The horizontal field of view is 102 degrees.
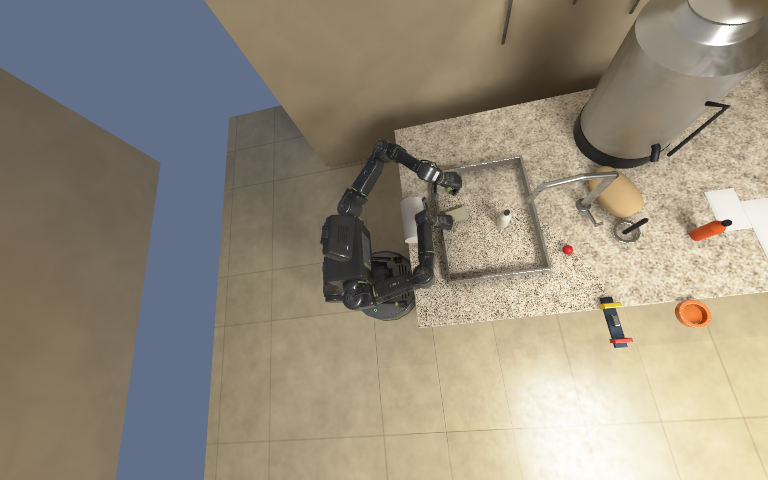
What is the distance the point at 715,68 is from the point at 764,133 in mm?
890

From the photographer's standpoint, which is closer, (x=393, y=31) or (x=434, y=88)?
(x=393, y=31)

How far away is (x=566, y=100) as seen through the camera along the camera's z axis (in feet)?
5.787

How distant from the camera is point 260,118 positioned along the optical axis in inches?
133.06

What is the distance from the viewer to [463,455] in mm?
2143

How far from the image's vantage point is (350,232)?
121.8 centimetres

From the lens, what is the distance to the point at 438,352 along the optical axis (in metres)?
2.360

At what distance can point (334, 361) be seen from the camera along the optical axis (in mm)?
2494

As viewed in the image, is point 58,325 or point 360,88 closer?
point 360,88

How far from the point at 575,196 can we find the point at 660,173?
40.7 cm

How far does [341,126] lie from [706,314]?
240.5cm

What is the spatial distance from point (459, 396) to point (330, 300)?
119.6cm

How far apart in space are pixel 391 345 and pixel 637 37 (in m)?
2.201

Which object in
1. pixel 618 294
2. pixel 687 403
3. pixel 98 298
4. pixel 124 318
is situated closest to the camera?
pixel 618 294

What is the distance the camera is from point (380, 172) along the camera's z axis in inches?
57.78

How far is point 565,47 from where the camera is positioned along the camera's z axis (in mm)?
1991

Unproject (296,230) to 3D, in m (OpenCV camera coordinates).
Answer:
(-0.808, -0.088, 2.900)

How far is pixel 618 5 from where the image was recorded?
175.7cm

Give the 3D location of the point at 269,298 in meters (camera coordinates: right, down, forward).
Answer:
(-1.006, 0.514, 2.760)

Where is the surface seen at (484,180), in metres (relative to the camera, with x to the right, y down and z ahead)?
(0.552, -0.327, 1.725)

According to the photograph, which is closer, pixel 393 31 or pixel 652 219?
pixel 652 219

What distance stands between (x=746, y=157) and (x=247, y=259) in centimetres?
336.2

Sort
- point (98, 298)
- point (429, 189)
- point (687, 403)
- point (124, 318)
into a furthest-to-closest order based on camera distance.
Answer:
point (124, 318) > point (98, 298) > point (687, 403) > point (429, 189)
